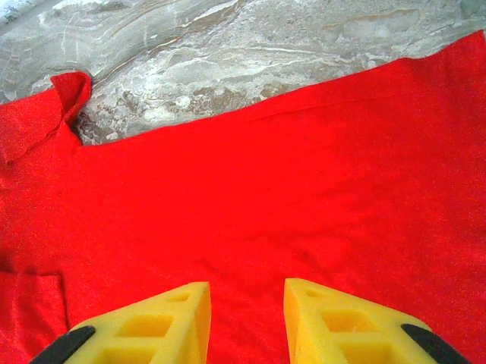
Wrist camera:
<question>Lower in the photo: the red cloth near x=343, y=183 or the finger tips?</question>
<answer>the finger tips</answer>
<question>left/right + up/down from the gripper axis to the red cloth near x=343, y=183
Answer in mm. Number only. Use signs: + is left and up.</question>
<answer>(-72, -21)</answer>
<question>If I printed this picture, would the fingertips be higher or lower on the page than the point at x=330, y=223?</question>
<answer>lower</answer>
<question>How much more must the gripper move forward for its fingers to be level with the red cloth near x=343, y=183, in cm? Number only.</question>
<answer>12</answer>
